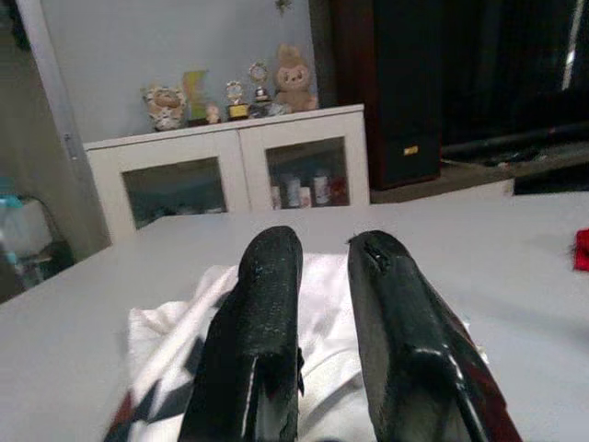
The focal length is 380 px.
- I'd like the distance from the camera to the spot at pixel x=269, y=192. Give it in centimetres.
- 105.7 cm
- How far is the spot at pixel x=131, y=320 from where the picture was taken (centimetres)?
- 36.5 cm
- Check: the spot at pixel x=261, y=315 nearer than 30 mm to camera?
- no
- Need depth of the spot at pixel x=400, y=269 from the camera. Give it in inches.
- 2.9 in
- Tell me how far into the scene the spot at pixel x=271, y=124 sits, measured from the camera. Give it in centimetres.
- 101.3 cm
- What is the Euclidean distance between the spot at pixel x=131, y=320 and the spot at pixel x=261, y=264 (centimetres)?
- 33.9 cm
